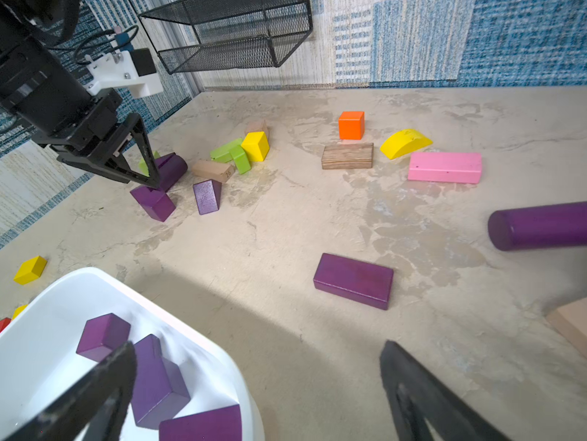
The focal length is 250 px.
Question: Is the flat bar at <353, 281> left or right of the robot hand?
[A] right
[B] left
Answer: A

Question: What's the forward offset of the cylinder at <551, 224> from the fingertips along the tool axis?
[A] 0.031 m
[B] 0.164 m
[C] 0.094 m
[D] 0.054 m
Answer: C

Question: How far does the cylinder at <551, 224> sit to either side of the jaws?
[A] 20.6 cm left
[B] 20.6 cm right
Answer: B

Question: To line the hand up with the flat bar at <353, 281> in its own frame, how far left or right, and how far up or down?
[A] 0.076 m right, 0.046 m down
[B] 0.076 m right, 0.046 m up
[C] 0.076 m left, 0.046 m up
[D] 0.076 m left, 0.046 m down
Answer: A

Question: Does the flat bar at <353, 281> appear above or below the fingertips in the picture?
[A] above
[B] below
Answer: A

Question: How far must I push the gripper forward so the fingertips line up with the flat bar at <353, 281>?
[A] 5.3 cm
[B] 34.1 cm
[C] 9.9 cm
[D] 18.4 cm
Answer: C

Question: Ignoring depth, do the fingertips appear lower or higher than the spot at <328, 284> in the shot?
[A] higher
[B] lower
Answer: B

